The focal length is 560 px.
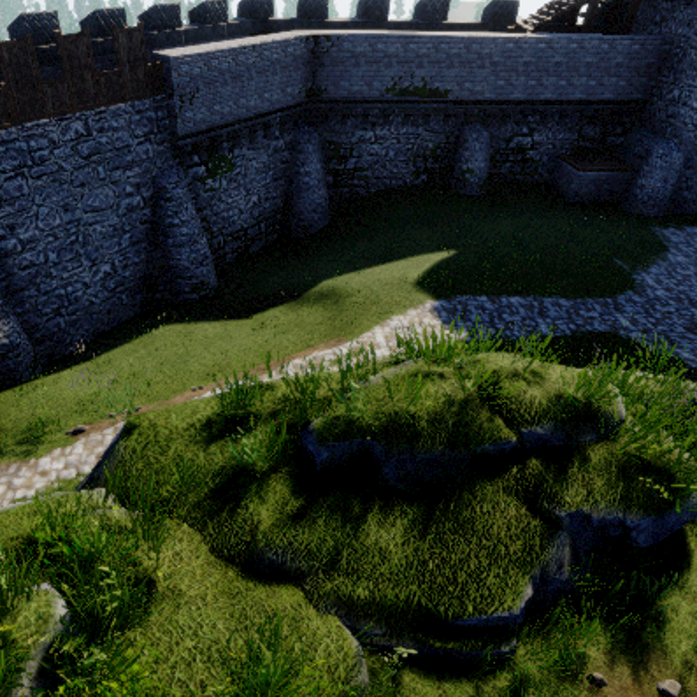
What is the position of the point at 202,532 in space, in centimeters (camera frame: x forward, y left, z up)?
(640, 175, -220)

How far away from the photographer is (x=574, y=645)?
607 centimetres

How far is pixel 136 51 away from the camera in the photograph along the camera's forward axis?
730 inches

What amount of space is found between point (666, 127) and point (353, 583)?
98.5 ft

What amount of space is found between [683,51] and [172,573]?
31.9 m

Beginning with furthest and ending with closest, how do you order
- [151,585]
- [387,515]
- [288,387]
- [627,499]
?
[288,387] → [627,499] → [387,515] → [151,585]

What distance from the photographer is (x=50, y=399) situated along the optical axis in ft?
52.1

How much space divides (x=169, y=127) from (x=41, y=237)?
6351mm

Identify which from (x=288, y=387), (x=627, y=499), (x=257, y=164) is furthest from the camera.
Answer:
(x=257, y=164)

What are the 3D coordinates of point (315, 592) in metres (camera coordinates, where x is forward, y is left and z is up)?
(5.89, 0.38, -2.64)

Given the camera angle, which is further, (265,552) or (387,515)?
(387,515)

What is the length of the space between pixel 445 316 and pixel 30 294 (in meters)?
14.1

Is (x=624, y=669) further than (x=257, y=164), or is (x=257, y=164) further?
(x=257, y=164)

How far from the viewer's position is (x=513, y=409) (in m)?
7.33

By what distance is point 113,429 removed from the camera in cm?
1376

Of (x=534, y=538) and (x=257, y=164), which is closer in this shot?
(x=534, y=538)

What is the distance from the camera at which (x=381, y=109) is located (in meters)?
27.8

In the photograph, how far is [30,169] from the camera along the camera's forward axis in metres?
16.9

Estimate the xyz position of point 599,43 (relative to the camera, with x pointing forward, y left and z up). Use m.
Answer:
(27.79, -11.12, 13.69)

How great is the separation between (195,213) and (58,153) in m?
5.84

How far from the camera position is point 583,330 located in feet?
63.6

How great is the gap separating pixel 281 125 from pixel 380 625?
24069mm

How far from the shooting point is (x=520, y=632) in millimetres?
6150
